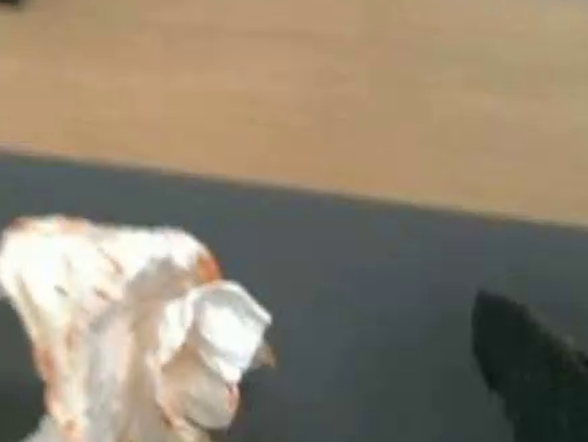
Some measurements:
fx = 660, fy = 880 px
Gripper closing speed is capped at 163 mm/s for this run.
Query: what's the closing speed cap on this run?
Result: 163 mm/s
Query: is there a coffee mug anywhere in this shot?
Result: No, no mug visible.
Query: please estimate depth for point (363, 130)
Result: 34.3 centimeters.
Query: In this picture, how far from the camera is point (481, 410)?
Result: 22.6 centimeters.
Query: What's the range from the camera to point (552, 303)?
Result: 26.8 centimeters.
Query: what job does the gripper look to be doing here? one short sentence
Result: It looks like it's picking up or moving a crumpled white item with reddish-orange marks.
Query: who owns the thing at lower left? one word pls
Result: Unknown
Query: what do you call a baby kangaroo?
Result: A joey
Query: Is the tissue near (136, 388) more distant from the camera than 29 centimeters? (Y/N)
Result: N.
